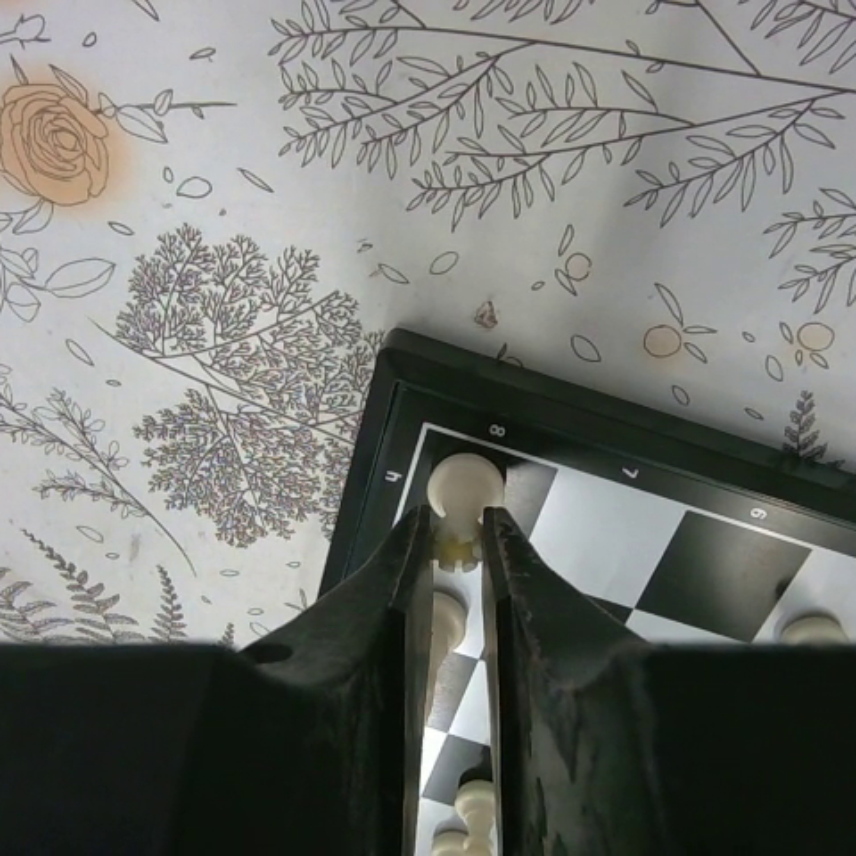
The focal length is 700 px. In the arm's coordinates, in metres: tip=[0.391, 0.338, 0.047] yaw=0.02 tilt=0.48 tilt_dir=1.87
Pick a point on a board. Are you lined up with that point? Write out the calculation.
Board: pixel (687, 478)
Spot straight below the gripper: (457, 514)
Gap right in the image ≈ 0.051 m
Gap up in the image ≈ 0.004 m
Image right, in the arm's axes = (cos(yaw), sin(yaw)) = (cos(0.02), sin(0.02)) = (1.000, 0.020)
Image up, in the arm's axes = (-sin(yaw), cos(yaw)) = (-0.020, 1.000)
Move = gap right × image right + gap up × image up = 0.051 × (1.000, 0.020) + 0.004 × (-0.020, 1.000) = (0.051, 0.005) m
New position = tip + move = (0.391, 0.338) + (0.051, 0.005) = (0.442, 0.343) m
Length of the move = √(0.051² + 0.005²) = 0.051 m
Lined up (within 0.02 m)? 0.051 ≥ 0.02, so no
